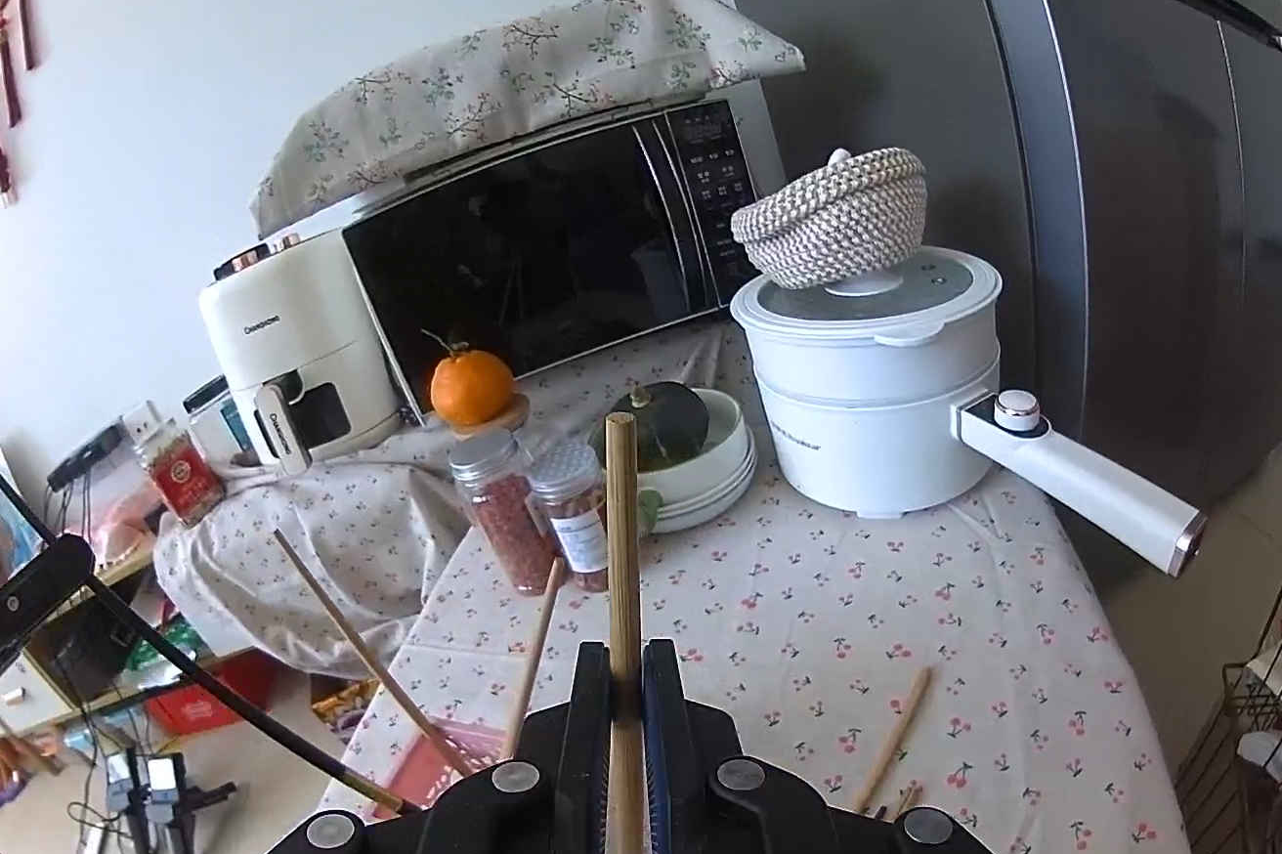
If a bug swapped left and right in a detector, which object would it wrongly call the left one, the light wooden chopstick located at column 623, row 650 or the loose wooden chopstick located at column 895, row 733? The loose wooden chopstick
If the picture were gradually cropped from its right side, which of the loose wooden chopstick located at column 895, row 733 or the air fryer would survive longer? The air fryer
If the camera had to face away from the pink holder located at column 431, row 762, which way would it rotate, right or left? Right
